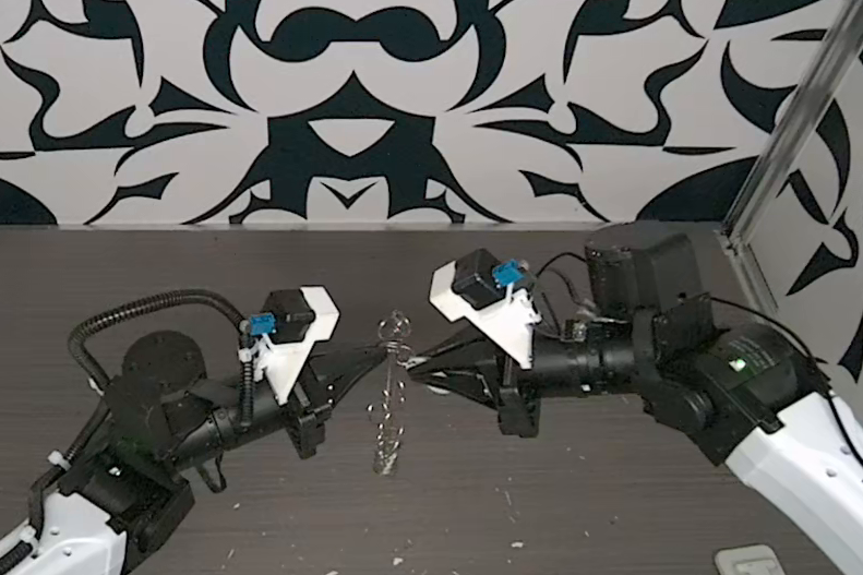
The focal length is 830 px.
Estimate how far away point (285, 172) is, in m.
1.21
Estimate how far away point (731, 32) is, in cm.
103.6
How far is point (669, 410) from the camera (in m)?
0.53
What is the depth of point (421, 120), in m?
1.14
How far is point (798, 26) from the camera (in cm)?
102.5
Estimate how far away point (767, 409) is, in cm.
49.1
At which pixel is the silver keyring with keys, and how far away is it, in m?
(432, 478), 0.973 m
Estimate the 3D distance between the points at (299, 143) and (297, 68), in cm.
12.1
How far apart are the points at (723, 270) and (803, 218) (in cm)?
13.0
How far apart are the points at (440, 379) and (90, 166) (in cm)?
71.5
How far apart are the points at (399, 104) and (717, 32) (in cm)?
40.3
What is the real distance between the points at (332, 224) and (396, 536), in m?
0.52
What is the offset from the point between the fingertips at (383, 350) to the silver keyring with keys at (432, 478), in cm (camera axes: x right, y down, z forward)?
8.1, 16.3, 27.6
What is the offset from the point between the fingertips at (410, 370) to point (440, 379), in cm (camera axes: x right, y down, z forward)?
2.3, 0.6, -0.9
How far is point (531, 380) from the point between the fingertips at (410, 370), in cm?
10.7
